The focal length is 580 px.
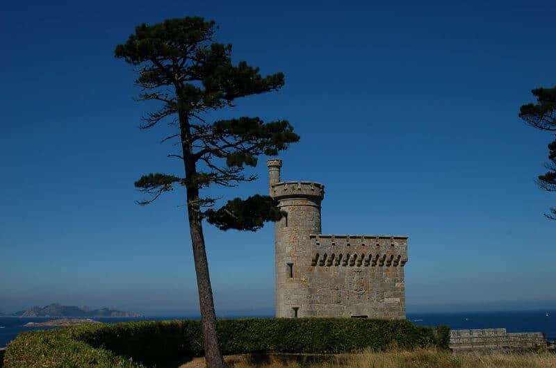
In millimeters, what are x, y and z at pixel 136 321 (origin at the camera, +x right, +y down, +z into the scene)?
(-5608, 5470, 22875)

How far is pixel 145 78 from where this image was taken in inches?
740

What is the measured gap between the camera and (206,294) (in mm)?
18906

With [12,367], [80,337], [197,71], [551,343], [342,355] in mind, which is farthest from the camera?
[551,343]

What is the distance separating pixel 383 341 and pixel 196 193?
1291cm

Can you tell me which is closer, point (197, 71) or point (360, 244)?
point (197, 71)

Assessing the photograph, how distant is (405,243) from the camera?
105 ft

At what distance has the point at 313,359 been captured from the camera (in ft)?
79.0

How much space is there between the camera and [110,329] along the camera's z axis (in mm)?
19297

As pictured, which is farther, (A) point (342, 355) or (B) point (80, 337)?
(A) point (342, 355)

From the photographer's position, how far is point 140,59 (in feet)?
60.0

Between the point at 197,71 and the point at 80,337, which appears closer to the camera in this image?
the point at 80,337

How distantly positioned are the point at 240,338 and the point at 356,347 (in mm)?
5321

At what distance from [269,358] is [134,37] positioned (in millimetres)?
14373

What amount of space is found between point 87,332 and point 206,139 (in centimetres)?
712

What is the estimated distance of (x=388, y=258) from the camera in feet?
102

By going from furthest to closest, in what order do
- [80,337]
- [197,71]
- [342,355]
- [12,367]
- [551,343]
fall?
[551,343], [342,355], [197,71], [80,337], [12,367]

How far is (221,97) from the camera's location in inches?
731

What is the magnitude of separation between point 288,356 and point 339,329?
299 cm

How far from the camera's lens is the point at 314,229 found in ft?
99.1

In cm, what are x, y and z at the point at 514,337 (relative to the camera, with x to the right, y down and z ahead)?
(1236, 804, 3014)

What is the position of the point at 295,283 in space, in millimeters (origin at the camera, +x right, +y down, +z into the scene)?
(914, 5146, 29766)

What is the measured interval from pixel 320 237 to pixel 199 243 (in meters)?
12.1
